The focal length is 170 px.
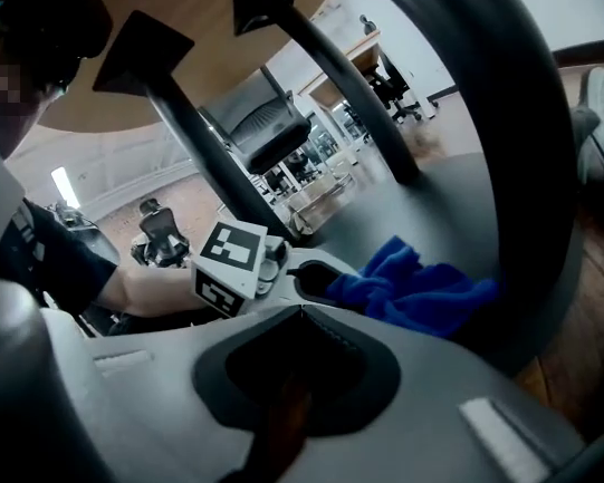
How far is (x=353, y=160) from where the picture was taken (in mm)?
1238

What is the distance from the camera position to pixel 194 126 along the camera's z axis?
0.262 metres

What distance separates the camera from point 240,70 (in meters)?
0.487

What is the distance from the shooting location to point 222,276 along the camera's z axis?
5.62 inches

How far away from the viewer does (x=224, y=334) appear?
7.0cm

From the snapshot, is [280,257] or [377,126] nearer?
[280,257]

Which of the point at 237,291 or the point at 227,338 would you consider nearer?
the point at 227,338

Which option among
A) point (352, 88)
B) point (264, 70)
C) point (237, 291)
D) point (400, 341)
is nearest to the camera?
point (400, 341)

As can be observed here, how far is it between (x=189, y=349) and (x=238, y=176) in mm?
319

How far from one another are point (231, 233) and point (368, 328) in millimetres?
148

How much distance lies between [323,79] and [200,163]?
49.03 inches

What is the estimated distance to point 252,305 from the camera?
155 millimetres

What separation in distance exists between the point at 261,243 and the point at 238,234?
0.026 metres

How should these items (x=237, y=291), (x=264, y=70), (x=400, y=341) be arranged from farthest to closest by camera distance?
1. (x=264, y=70)
2. (x=237, y=291)
3. (x=400, y=341)

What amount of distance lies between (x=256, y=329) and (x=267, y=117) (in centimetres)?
107.1

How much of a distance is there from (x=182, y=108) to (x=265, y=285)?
1.284ft

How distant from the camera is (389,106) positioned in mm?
1310

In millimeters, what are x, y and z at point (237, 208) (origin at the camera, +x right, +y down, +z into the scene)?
(-130, -66, 323)

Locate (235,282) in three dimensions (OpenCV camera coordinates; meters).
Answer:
(-0.058, 0.037, 0.143)

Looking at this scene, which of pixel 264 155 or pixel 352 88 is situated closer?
pixel 352 88

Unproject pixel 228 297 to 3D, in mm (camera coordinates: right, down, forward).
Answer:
(-69, 53, 151)

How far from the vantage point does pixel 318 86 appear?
97.7 cm

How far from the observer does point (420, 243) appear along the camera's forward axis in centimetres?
22.6
